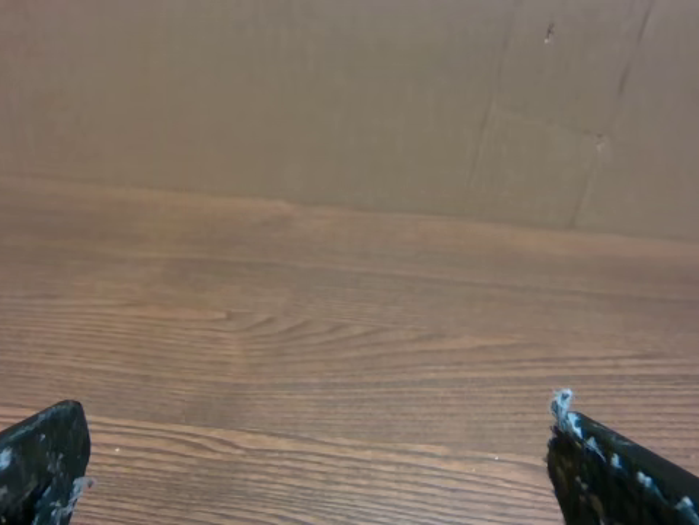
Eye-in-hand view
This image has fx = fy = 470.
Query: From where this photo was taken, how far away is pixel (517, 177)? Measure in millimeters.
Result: I'd say 610 mm.
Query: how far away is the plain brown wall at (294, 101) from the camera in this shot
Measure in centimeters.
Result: Close to 56.7 cm.
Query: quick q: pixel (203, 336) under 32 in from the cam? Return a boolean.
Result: True
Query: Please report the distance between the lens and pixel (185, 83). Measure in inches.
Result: Looks like 21.9 in.
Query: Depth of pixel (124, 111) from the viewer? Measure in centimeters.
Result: Roughly 57.3 cm from the viewpoint.
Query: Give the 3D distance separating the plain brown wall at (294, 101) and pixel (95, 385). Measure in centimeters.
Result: That's roughly 39.1 cm.
